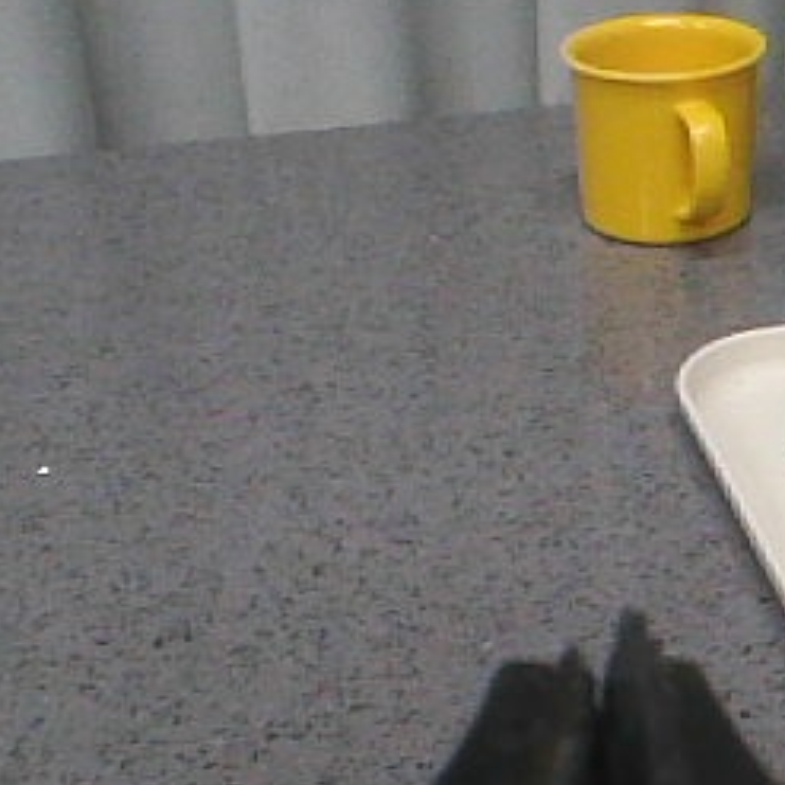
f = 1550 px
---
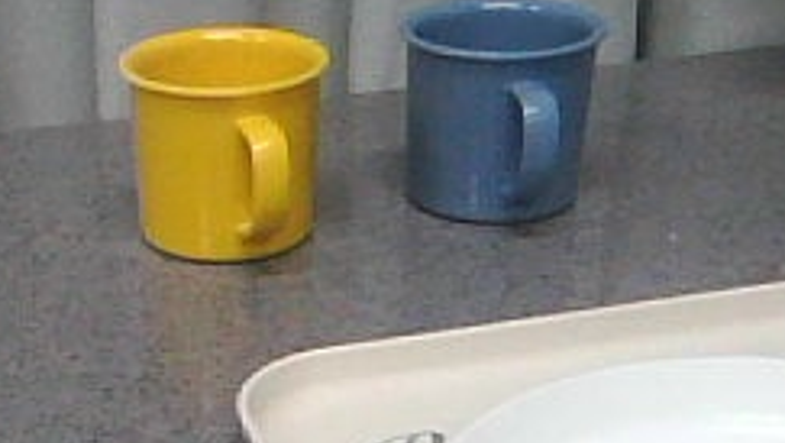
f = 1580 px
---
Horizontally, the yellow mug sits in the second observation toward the left.
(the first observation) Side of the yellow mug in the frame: right.
